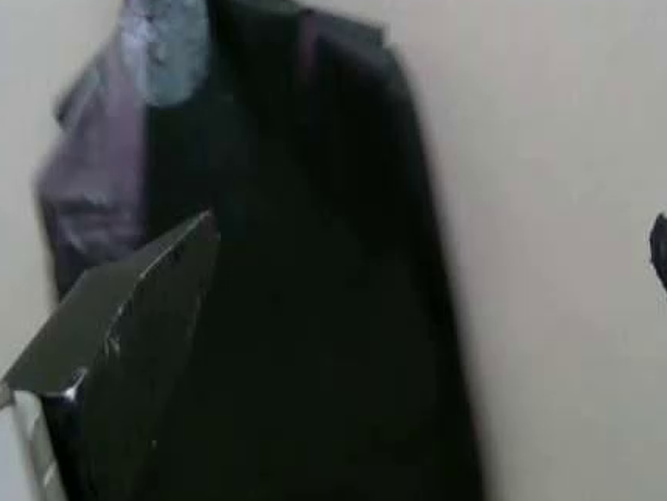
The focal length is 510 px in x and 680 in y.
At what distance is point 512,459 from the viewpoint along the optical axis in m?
0.373

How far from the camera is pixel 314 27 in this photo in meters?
0.303

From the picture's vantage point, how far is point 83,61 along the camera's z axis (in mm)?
400

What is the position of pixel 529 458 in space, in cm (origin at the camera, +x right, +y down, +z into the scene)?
(14.6, 11.6, 37.0)

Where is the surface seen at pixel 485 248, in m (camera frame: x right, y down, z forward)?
(0.106, -0.001, 0.345)

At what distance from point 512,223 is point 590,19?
108mm

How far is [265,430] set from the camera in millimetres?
370

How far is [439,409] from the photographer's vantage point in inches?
13.16

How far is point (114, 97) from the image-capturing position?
345 millimetres

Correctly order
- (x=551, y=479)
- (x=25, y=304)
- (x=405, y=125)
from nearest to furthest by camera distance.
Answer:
(x=405, y=125) < (x=551, y=479) < (x=25, y=304)

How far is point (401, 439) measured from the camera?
13.48 inches

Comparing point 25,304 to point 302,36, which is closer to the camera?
point 302,36

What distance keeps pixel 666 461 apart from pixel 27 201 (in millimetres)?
520

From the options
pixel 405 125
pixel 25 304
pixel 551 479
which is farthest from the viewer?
pixel 25 304

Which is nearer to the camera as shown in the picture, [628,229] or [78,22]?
[628,229]

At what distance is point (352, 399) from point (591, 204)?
18.7 centimetres

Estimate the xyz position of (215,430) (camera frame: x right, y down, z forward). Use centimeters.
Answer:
(-8.6, 9.8, 38.3)

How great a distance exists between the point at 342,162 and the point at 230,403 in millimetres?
158

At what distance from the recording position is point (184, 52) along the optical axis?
32.0cm

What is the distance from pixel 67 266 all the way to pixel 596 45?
0.389 m

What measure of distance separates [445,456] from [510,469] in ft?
0.217

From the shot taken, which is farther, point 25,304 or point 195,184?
point 25,304

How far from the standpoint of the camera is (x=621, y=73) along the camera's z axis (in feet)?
0.979
